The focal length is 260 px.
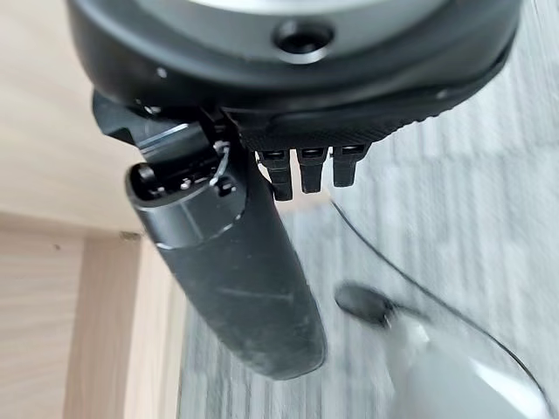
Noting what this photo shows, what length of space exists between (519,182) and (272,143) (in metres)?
0.662

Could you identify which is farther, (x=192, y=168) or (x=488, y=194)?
(x=488, y=194)

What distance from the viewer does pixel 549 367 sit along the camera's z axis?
1.536 ft

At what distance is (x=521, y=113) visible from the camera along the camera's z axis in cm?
53.4

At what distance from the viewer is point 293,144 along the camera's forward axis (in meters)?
0.070

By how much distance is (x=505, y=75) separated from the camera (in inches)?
21.74

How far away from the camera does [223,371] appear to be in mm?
665

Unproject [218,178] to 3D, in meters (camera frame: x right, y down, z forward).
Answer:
(-0.014, -0.009, 0.062)

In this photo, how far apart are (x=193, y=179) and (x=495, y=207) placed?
0.651m

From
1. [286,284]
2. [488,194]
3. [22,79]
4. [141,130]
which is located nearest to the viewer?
[141,130]

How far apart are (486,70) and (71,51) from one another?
0.723 feet

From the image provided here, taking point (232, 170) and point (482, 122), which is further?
point (482, 122)

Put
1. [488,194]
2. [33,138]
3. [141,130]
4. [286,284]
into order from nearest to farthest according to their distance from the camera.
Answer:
1. [141,130]
2. [286,284]
3. [33,138]
4. [488,194]

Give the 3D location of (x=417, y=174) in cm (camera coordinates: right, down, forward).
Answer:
(30.4, -9.6, 58.2)

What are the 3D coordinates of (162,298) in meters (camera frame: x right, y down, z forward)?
(-0.281, 0.195, 0.648)

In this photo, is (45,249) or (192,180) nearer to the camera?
(192,180)

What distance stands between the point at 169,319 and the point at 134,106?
69.1 centimetres

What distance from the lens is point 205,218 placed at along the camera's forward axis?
2.51 inches

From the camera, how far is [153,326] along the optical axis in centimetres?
64.8

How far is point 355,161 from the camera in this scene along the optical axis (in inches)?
4.57

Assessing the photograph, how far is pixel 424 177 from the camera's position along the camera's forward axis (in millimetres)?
577

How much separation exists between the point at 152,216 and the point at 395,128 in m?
0.062

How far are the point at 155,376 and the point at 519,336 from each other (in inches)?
30.49
